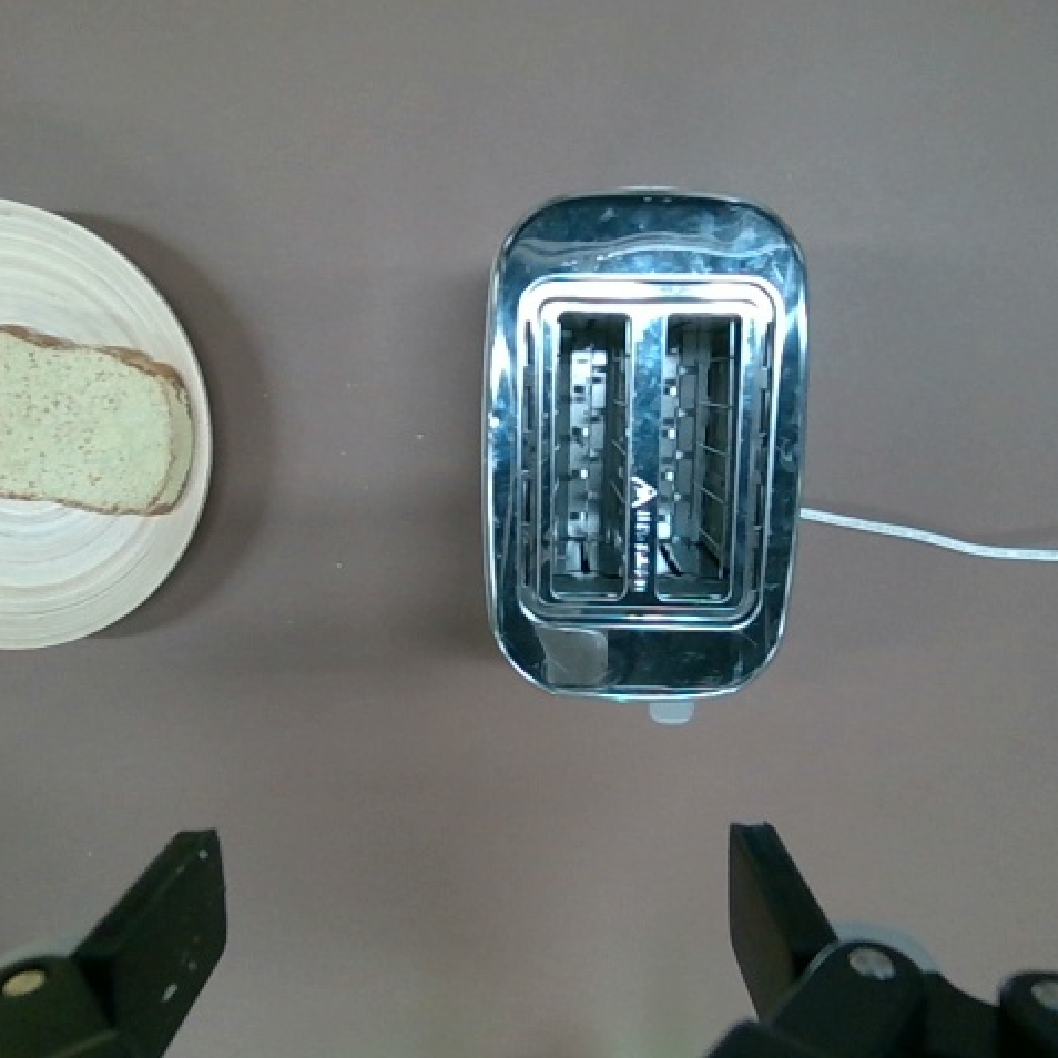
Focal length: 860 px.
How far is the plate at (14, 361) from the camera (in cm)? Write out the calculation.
Real size: about 30.3 cm
Endpoints: (14, 202), (14, 648)
Size in pixels = 648 - 202 = 446 px
Distance from the camera = focal length * real size / size in pixels = 860 * 30.3 / 446 = 58.4 cm
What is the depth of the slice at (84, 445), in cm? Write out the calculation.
Real size: about 11.0 cm
Endpoints: (75, 506), (100, 346)
Size in pixels = sqrt((100 - 75)^2 + (506 - 346)^2) = 162 px
Distance from the camera = focal length * real size / size in pixels = 860 * 11.0 / 162 = 58.4 cm
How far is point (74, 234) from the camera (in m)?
0.548
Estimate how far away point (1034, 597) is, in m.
0.598
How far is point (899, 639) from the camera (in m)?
0.608
